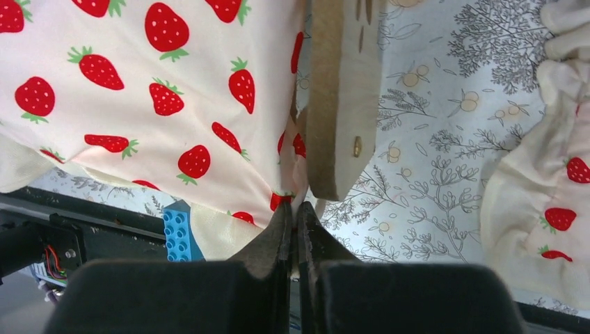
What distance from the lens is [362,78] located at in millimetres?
152

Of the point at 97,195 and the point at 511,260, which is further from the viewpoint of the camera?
the point at 97,195

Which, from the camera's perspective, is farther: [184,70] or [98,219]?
[98,219]

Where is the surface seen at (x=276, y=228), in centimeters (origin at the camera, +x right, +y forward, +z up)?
(-0.7, 10.3, -2.0)

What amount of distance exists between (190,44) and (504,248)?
0.815ft

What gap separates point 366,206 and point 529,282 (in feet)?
0.440

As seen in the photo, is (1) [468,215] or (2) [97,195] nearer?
(1) [468,215]

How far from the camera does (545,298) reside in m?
0.241

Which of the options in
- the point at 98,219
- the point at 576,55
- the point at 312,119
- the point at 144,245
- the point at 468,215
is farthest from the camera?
the point at 98,219

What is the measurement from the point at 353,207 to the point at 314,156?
16.9 centimetres

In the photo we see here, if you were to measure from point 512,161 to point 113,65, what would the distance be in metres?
0.240

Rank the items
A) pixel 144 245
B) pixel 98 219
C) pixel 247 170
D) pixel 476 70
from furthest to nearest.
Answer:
pixel 98 219 > pixel 144 245 > pixel 476 70 > pixel 247 170

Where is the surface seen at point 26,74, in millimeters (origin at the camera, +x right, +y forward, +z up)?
(-116, 128, 41)

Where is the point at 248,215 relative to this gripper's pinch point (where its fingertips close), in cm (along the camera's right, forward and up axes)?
(-2.4, 0.1, -0.4)

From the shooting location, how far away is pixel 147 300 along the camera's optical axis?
0.101 feet

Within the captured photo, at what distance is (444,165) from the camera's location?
0.245 meters

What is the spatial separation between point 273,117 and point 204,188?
5.7cm

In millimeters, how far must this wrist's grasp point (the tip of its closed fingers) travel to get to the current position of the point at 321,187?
25

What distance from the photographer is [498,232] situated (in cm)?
22.6

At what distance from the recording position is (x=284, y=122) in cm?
12.2

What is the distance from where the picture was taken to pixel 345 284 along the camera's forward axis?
3.2 centimetres

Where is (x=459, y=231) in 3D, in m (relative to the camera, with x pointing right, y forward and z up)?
(0.137, 0.253, -0.052)

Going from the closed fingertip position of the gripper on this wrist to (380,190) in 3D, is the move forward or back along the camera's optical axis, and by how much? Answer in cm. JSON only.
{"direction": "forward", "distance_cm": 11.9}

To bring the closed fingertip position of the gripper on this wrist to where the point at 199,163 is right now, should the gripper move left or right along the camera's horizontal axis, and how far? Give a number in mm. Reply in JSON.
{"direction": "left", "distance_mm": 48}

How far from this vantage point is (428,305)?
0.030 meters

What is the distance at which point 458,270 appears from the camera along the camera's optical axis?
0.033 meters

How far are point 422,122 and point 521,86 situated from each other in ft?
0.229
